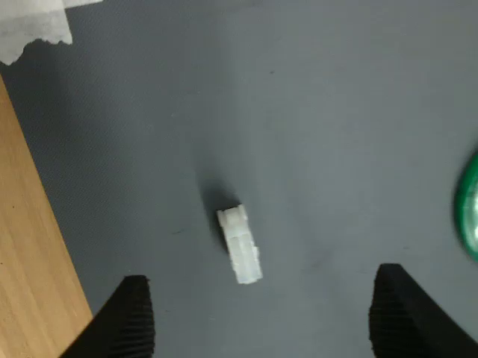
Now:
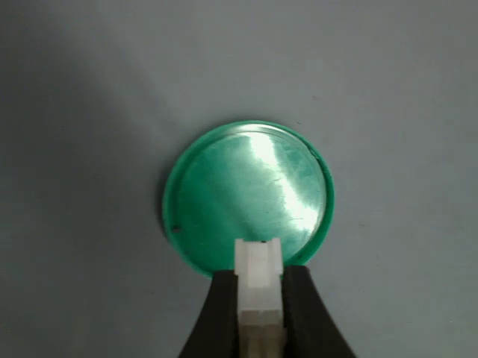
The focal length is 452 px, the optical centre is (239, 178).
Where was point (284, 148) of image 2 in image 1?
out of view
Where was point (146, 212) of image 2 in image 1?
[458, 157]
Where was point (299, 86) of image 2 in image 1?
out of view
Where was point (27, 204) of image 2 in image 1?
[362, 98]
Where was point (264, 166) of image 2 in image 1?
out of view
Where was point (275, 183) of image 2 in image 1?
out of view
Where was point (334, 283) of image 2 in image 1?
out of view
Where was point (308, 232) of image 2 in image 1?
out of view
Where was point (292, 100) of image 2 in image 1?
out of view
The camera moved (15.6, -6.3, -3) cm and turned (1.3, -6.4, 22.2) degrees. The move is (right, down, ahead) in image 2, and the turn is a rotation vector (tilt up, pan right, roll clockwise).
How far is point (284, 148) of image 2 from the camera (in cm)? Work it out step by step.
Same point in image 1: out of view, so can't triangulate
Depth by eye ≈ 22.3 cm
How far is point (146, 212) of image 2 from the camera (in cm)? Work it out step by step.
Same point in image 1: (458, 157)
Lens distortion: small
Without the rotation = (458, 157) rotated by (-1.3, 6.4, -22.2) degrees = (498, 70)
Parallax in x = 498 - 146 = 352 px
Pixels from centre = 498 - 239 = 259 px
Depth = (focal length * move right - pixels from centre * move ahead) / parallax = (452 * 15.6 - 259 * (-3)) / 352 = (7051.2 - (-777)) / 352 = 7828.2 / 352 = 22.2 cm
